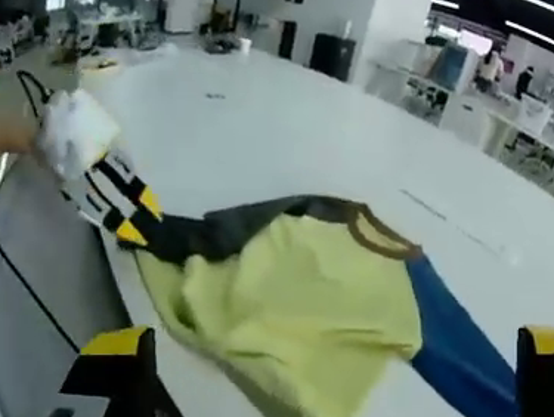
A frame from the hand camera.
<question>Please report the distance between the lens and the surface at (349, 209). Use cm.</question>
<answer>52.7 cm.</answer>
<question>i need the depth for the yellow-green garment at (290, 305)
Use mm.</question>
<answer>362 mm.</answer>
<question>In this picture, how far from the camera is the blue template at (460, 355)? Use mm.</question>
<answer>308 mm.</answer>
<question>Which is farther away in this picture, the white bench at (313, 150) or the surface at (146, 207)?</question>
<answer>The white bench at (313, 150).</answer>
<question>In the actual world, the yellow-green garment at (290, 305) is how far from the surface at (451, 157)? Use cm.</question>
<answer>76.8 cm.</answer>
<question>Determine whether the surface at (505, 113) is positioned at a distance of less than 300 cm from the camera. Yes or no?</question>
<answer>Yes.</answer>
